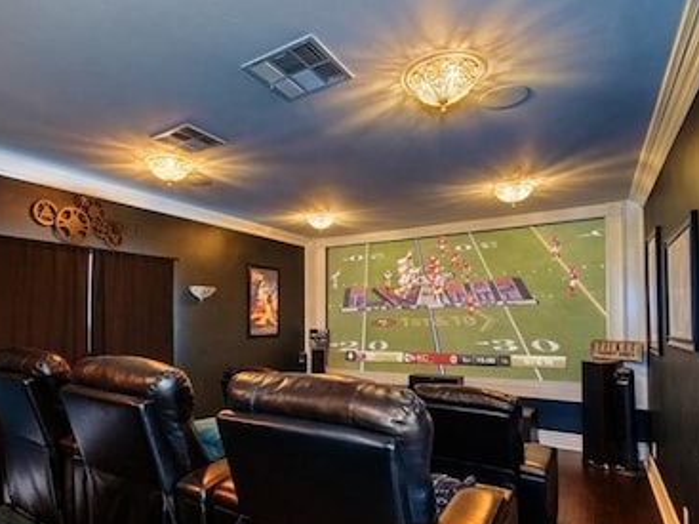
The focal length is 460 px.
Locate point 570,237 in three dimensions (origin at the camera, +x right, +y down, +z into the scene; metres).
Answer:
(2.30, -0.21, 5.46)

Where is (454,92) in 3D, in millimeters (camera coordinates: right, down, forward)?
(456, -771, 2362)

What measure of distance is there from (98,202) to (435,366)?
14.0 feet

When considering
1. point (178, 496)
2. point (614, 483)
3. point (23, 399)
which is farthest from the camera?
point (614, 483)

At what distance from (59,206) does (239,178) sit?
148cm

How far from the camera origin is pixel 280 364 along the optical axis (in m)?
6.20

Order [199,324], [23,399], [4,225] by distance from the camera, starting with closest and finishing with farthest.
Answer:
1. [23,399]
2. [4,225]
3. [199,324]

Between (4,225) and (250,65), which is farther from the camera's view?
(4,225)

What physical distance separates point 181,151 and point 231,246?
7.67ft

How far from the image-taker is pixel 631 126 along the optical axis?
3.31 metres

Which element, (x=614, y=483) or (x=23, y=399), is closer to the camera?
(x=23, y=399)

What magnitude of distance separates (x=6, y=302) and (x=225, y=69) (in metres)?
2.37

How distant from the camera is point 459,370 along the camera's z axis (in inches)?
227

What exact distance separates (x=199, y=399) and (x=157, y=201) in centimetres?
215

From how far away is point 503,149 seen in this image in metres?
3.59

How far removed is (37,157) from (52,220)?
0.50 m

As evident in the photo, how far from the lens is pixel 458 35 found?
85.3 inches

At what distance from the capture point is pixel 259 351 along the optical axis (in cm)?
584

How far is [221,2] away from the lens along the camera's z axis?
1827 millimetres

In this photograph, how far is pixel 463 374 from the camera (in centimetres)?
575

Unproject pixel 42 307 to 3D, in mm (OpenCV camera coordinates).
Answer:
(-2396, 357, 3262)

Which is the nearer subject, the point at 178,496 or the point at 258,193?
the point at 178,496

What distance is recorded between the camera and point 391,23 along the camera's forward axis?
6.69 feet
